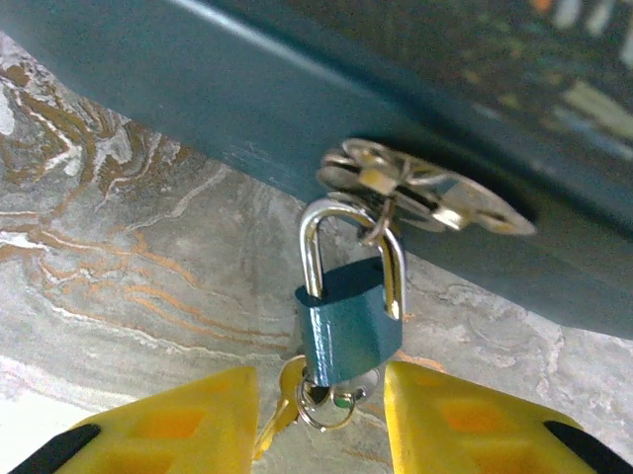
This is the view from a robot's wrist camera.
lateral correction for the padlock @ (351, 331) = right: 0.7 centimeters
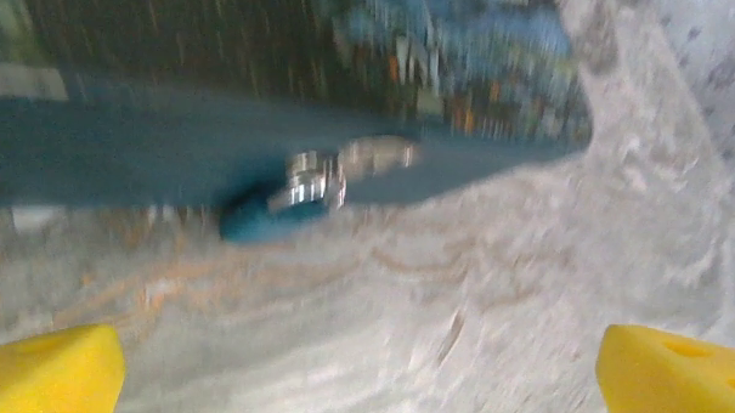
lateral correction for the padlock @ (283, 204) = left: 2.0 centimeters
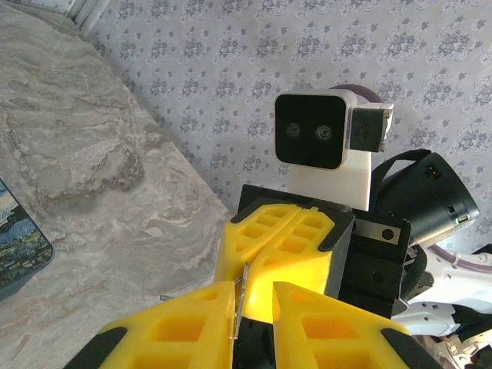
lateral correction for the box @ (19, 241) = left: 21.6 centimeters
